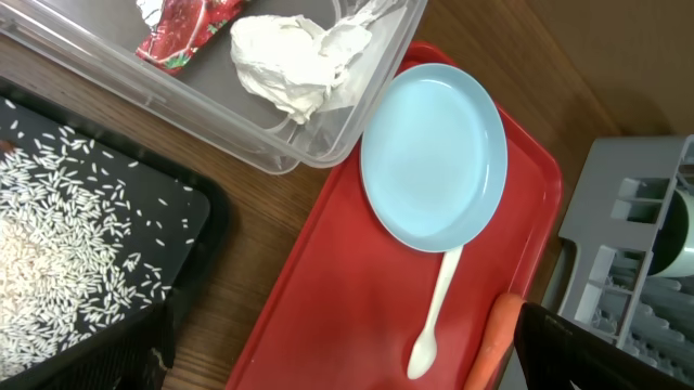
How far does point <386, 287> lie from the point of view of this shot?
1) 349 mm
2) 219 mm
1

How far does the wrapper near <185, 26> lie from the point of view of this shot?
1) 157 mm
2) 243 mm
2

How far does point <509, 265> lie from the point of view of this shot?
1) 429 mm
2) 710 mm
1

